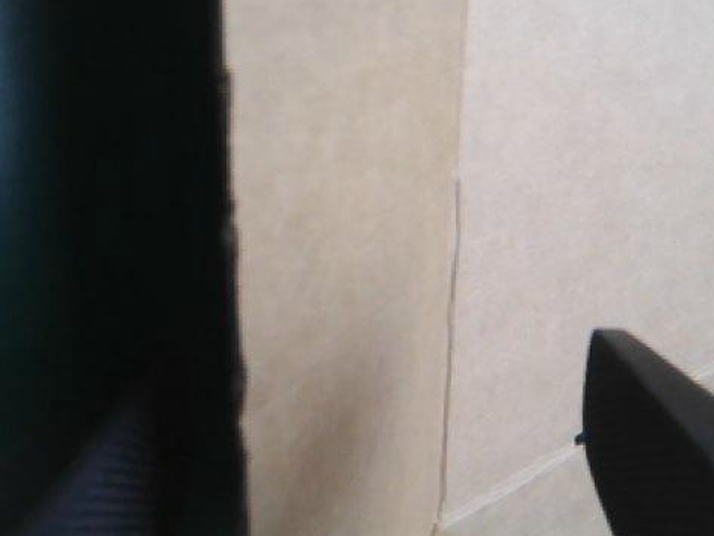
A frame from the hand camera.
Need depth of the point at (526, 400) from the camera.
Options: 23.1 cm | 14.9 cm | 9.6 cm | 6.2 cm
23.1 cm
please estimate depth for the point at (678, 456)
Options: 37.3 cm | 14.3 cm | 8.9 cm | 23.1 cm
8.9 cm
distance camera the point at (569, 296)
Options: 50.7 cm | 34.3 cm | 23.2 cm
23.2 cm
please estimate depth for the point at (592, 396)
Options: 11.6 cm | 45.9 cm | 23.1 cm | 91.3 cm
11.6 cm
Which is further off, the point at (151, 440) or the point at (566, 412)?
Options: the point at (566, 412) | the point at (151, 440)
the point at (566, 412)
